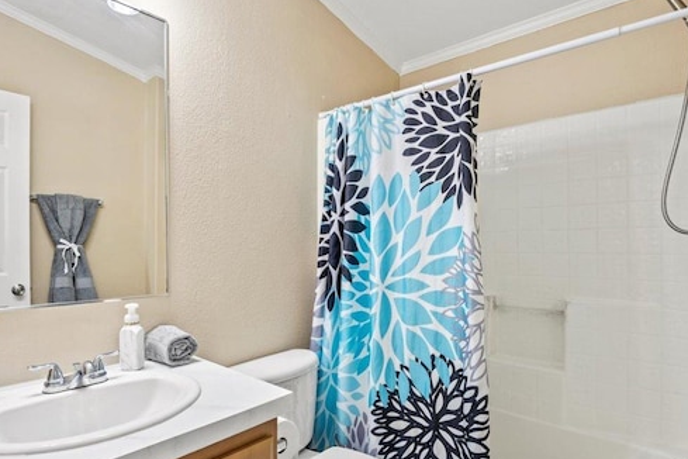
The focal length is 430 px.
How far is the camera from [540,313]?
2.23m

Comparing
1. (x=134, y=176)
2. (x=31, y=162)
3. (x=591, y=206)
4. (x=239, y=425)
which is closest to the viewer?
(x=239, y=425)

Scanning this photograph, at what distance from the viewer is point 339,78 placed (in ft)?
7.39

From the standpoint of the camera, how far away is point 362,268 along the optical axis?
1.85 m

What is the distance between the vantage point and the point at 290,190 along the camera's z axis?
1949 millimetres

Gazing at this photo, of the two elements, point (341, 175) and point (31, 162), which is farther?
point (341, 175)

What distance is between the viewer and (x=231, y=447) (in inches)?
37.8

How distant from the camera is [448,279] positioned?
1.61 m

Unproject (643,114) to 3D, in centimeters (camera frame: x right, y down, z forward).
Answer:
(131, -50, 204)

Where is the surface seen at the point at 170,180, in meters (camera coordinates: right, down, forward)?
(-0.61, -0.17, 1.48)

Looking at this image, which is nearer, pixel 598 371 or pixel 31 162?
pixel 31 162

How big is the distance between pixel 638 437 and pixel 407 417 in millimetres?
1087

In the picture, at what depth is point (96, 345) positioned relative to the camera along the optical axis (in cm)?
126

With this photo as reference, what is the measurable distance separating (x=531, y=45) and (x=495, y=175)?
2.18 feet

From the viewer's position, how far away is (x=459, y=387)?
1.55 meters

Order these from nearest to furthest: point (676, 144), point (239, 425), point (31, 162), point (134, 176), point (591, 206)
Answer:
point (239, 425) < point (31, 162) < point (134, 176) < point (676, 144) < point (591, 206)

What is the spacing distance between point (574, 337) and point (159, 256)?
191cm

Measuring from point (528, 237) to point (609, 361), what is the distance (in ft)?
2.19

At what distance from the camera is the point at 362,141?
1891 millimetres

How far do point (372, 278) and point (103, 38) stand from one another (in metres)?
1.29

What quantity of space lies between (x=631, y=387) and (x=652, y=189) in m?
0.88

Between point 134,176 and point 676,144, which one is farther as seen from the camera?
point 676,144

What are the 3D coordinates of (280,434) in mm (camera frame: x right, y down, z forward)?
(-204, 655, 1331)
